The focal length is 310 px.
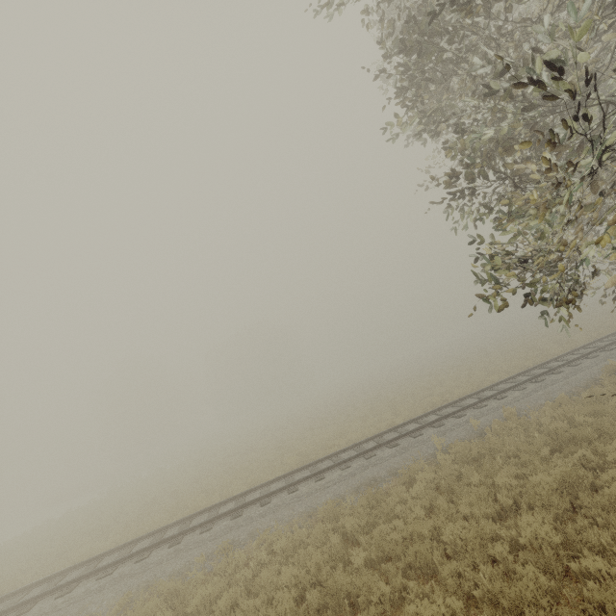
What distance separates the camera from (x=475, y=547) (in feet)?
19.1

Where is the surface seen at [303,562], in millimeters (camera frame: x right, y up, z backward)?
(-106, -6202, -7504)

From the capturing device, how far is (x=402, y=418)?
16.9 meters

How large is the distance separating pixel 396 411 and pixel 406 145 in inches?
594

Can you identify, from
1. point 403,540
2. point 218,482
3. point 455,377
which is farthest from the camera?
point 455,377

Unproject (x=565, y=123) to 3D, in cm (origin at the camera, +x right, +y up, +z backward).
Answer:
(233, 167, -279)

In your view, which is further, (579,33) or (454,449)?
(454,449)

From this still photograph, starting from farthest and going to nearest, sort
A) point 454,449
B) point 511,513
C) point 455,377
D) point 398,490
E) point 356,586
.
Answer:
1. point 455,377
2. point 454,449
3. point 398,490
4. point 511,513
5. point 356,586

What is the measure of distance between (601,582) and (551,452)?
190 inches

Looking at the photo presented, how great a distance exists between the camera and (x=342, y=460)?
12289mm

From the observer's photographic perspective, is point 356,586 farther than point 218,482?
No

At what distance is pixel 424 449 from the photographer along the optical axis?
11336 mm

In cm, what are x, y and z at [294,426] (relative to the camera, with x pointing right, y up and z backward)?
(-136, -1160, -3006)

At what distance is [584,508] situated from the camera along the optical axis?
20.7ft

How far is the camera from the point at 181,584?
825 cm

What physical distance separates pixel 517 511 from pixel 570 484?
1.29 metres

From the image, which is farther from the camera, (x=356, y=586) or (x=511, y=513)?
(x=511, y=513)

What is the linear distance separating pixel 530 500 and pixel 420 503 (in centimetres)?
286

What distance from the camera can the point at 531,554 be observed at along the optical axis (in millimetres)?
5395

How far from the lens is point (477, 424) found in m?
11.8
